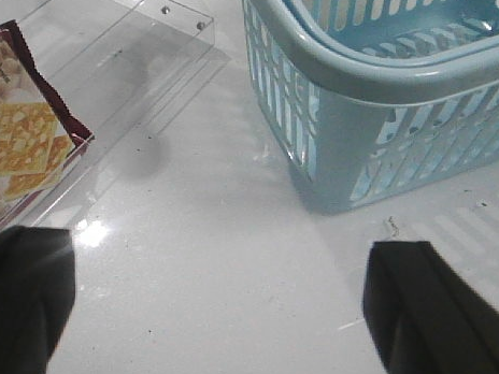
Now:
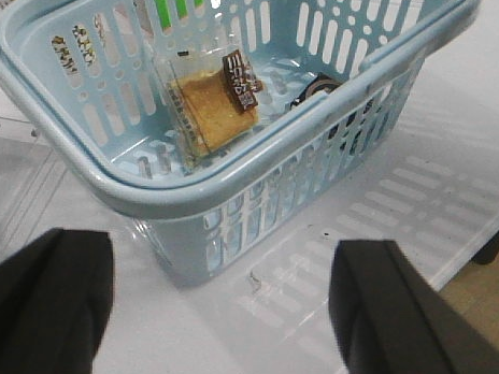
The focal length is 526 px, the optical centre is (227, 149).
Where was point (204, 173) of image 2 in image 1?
[422, 61]
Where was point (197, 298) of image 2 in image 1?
[326, 224]
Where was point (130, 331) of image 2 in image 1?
[251, 234]
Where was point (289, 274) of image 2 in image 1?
[432, 232]
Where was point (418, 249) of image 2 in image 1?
out of view
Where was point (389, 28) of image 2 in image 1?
out of view
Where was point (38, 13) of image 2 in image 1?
out of view
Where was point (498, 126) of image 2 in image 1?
out of view
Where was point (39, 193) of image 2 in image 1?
[189, 83]
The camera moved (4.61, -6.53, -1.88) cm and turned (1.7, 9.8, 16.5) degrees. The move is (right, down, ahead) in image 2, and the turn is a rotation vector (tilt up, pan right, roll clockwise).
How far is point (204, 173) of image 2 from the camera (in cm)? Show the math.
Match in image 1: (422, 61)
Lens distortion: small
With the camera's turn undone = (422, 61) rotated by (-1.7, -9.8, -16.5) degrees = (297, 43)
Disparity in y = 43 - 173 = -130 px
Pixels from centre = 43 - 149 = -106 px
Depth = (focal length · move down - pixels from centre · move ahead) / disparity = (526 · (-6.53) - (-106) · (-1.88)) / (-130) = (-3434.78 - 199.28) / (-130) = -3634.06 / (-130) = 28.0 cm
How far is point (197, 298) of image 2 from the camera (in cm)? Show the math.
Match in image 1: (326, 224)
Lens distortion: small
With the camera's turn undone = (326, 224) rotated by (-1.7, -9.8, -16.5) degrees = (255, 220)
Disparity in y = 220 - 298 = -78 px
Pixels from centre = 220 - 149 = 71 px
Depth = (focal length · move down - pixels from centre · move ahead) / disparity = (526 · (-6.53) - 71 · (-1.88)) / (-78) = (-3434.78 - (-133.48)) / (-78) = -3301.3 / (-78) = 42.3 cm
